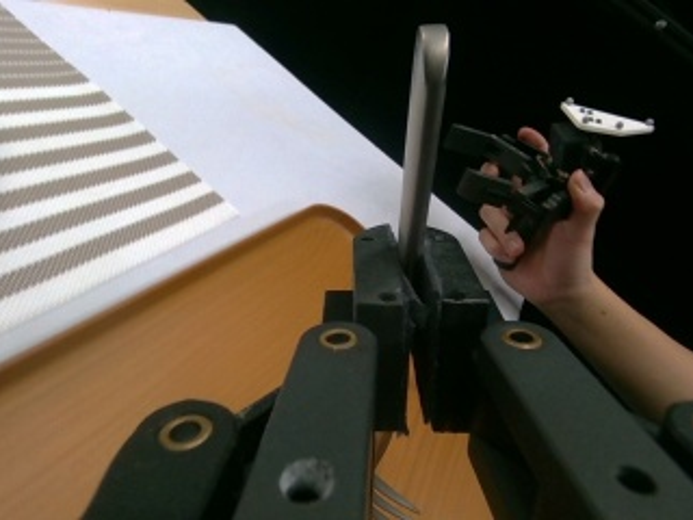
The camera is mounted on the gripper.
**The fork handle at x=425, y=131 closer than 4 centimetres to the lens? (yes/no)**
No.

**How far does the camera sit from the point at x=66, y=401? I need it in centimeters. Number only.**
19

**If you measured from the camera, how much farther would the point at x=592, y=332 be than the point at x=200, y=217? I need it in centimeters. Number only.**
13

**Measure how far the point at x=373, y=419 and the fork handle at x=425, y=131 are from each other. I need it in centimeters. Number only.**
5

